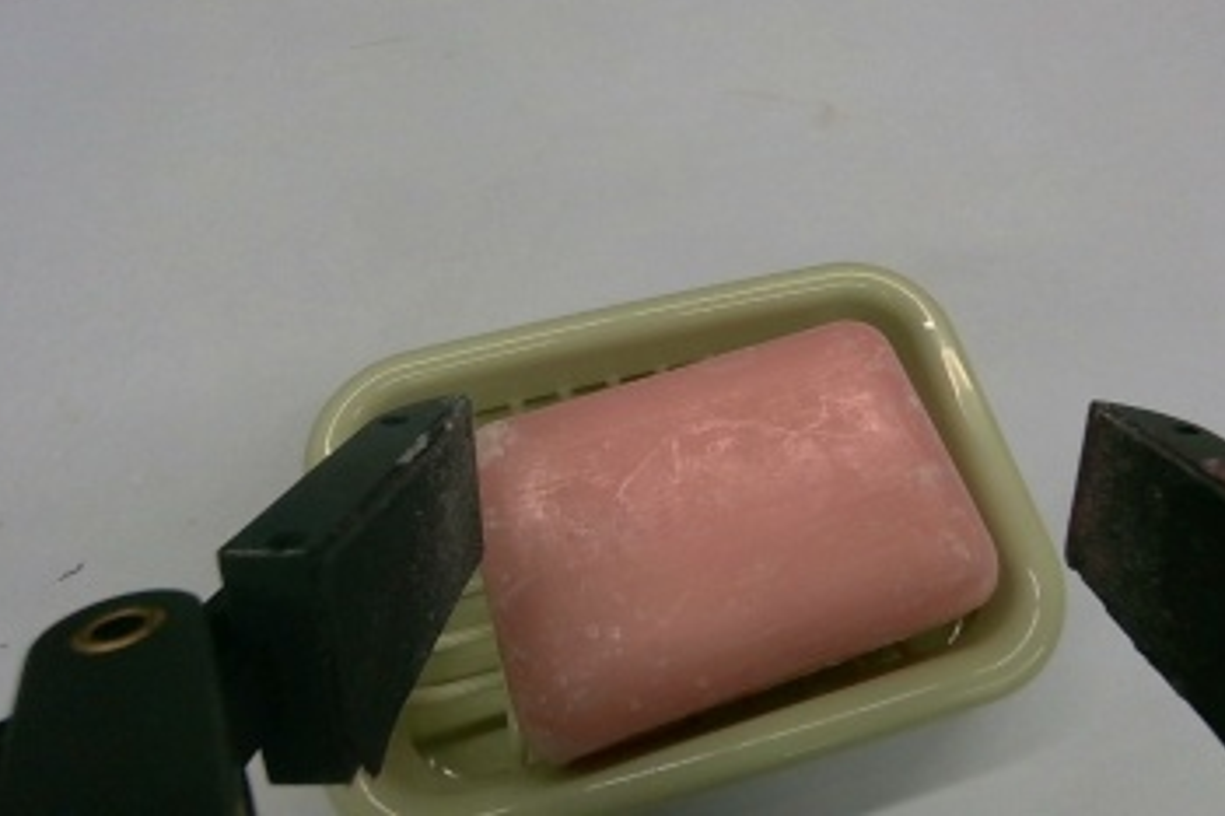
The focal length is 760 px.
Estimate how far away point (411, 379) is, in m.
0.142
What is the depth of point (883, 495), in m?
0.119
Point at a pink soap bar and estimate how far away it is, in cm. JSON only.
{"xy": [733, 527], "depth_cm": 11.7}
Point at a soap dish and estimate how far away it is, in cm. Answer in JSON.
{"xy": [610, 355], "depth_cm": 15.0}
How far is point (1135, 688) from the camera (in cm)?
15.2
